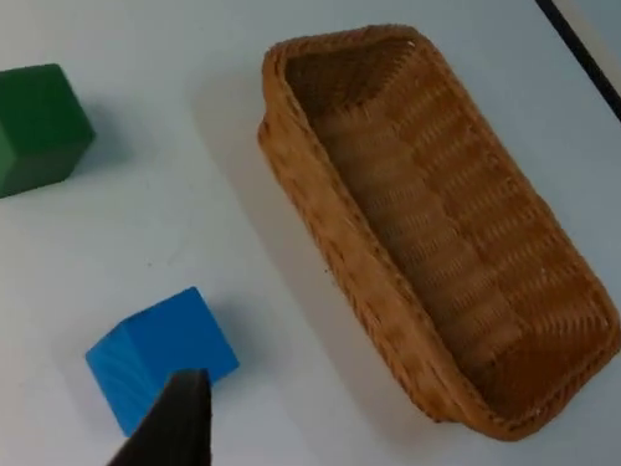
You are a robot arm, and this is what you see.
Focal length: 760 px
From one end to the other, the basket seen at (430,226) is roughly 29.8 cm.
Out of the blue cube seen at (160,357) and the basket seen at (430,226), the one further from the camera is the basket.
